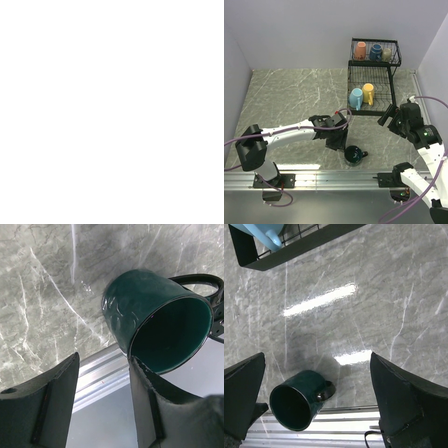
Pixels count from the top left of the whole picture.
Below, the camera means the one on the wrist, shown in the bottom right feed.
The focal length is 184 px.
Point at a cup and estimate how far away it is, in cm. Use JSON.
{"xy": [298, 399], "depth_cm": 39.6}
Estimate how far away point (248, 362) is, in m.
0.120
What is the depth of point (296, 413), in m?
0.365
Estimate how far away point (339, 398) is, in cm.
37.0
